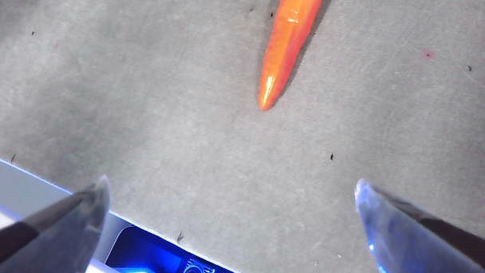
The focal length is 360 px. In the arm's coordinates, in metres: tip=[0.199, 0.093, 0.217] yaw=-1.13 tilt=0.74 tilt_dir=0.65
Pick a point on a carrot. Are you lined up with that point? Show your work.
Carrot: pixel (290, 29)
Where the gripper would land, going straight down: (276, 226)
Offset right in the image ≈ 0.022 m
Offset up in the image ≈ 0.180 m
Image right, in the arm's axes = (cos(yaw), sin(yaw)) = (cos(-1.13), sin(-1.13)) = (0.427, -0.904)
Image up, in the arm's axes = (-sin(yaw), cos(yaw)) = (0.904, 0.427)
Move = offset right · image right + offset up · image up = 0.022 · (0.427, -0.904) + 0.180 · (0.904, 0.427) = (0.172, 0.057) m
Target = tip + move = (0.199, 0.093) + (0.172, 0.057) = (0.371, 0.150) m
Distance to move = √(0.172² + 0.057²) = 0.181 m
Lined up (within 0.02 m)? 0.181 ≥ 0.02, so no
